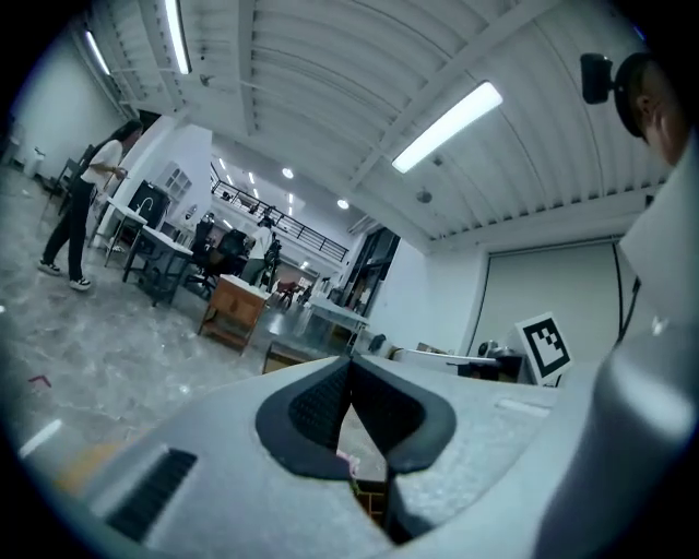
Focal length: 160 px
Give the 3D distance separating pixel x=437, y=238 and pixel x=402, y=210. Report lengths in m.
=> 0.92m
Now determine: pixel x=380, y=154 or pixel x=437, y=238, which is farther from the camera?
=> pixel x=437, y=238
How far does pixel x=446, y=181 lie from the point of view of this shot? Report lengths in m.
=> 1.73m
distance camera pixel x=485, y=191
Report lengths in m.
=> 1.54m
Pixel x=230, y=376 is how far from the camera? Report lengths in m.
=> 1.18m
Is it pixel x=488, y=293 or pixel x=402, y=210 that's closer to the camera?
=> pixel x=488, y=293
